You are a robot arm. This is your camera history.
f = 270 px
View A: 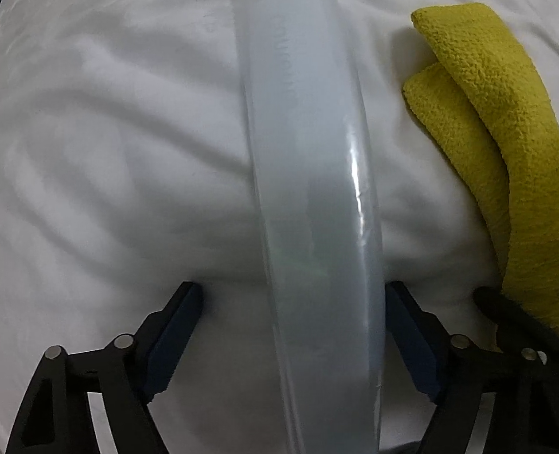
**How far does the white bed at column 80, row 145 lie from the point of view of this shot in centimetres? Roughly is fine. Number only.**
12

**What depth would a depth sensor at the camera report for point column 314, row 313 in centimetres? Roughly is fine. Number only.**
11

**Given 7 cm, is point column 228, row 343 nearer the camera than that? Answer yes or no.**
no

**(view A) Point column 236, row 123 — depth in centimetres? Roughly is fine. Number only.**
11

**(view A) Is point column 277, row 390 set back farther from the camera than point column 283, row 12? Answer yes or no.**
yes

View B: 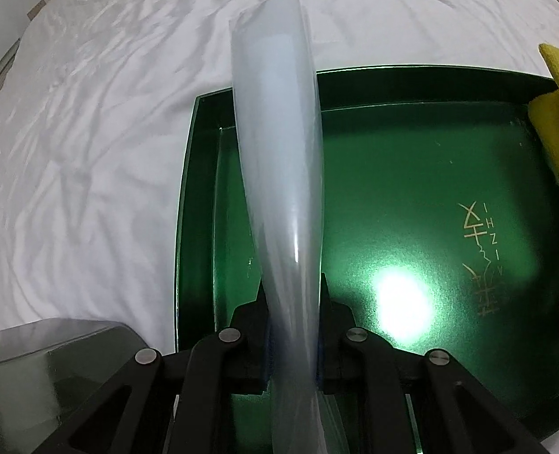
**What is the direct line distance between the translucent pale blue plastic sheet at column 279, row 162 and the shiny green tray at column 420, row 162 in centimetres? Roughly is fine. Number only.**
8

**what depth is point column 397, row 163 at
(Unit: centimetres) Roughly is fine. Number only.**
14

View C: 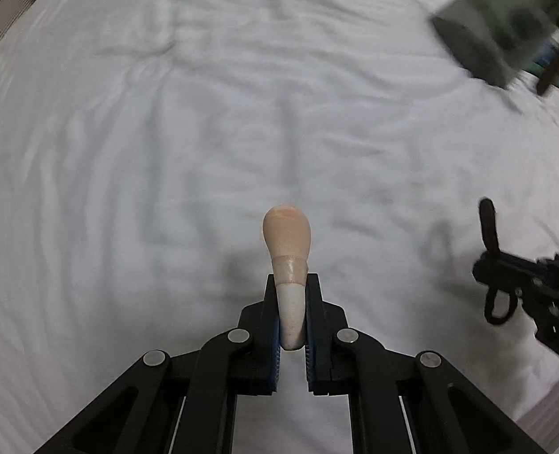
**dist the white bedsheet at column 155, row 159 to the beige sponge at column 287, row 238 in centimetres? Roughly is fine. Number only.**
13

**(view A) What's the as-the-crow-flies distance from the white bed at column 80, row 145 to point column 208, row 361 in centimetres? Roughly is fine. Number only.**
14

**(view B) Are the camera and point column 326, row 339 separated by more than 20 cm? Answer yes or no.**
no

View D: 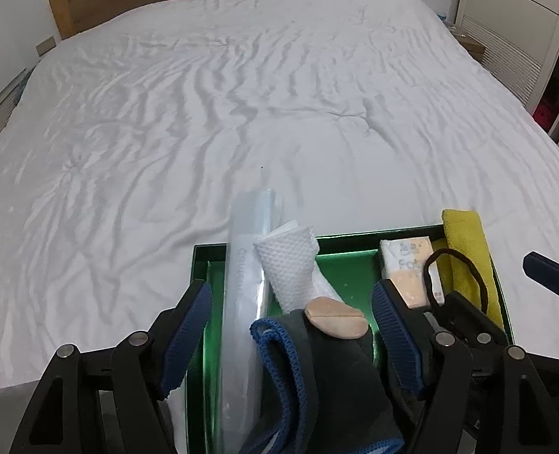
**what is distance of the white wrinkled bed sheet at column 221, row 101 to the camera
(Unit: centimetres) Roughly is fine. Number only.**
44

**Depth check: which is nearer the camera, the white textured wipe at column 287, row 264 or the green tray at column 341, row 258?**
white textured wipe

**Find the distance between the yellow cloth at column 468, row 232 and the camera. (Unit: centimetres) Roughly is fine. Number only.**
22

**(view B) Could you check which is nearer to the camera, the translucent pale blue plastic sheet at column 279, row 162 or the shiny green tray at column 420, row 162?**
translucent pale blue plastic sheet

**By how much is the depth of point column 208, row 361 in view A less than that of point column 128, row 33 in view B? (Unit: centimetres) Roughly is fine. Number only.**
12

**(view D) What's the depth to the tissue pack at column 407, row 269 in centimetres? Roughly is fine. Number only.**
23

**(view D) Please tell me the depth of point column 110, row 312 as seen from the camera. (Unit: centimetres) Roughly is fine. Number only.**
24

